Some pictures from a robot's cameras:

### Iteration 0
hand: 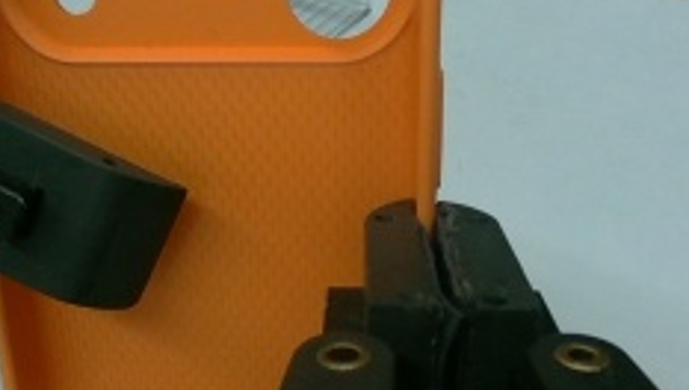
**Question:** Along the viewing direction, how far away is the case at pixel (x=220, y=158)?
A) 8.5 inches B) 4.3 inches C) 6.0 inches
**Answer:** B

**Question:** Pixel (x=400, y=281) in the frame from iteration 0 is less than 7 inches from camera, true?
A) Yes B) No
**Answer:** A

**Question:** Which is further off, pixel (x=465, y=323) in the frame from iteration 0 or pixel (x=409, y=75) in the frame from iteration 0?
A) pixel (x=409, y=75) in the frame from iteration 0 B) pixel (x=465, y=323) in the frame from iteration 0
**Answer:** A


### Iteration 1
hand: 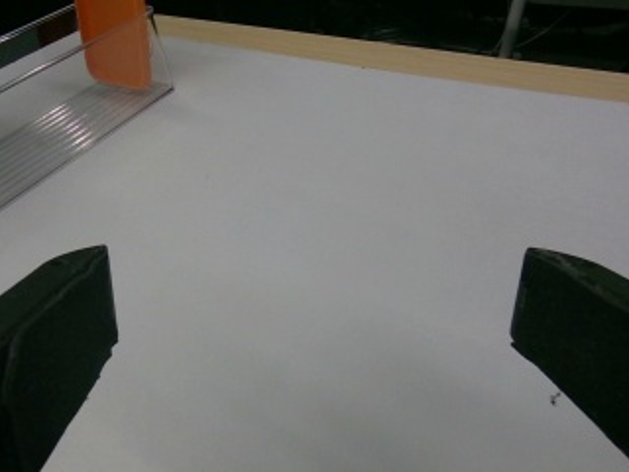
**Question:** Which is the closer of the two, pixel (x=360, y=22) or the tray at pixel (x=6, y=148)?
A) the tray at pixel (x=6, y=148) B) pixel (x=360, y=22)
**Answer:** A

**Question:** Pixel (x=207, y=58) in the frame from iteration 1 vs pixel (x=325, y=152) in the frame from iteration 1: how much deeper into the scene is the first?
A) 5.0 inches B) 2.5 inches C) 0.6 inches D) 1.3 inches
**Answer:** A

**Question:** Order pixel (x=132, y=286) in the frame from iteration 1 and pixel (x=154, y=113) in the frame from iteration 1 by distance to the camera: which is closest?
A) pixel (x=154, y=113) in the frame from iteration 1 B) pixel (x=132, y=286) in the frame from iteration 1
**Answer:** B

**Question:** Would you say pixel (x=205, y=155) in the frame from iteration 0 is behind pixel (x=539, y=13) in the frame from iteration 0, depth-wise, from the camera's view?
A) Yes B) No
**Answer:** B

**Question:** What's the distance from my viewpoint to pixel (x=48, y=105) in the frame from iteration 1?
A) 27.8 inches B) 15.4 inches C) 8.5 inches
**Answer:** B

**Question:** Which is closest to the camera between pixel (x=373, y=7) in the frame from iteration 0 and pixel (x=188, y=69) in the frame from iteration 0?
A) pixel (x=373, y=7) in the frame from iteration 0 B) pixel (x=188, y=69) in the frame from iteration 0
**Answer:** B

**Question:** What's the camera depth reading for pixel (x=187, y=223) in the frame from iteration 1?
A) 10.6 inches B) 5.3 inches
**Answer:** A

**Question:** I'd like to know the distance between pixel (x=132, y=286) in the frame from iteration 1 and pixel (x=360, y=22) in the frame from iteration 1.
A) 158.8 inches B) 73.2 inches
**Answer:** B

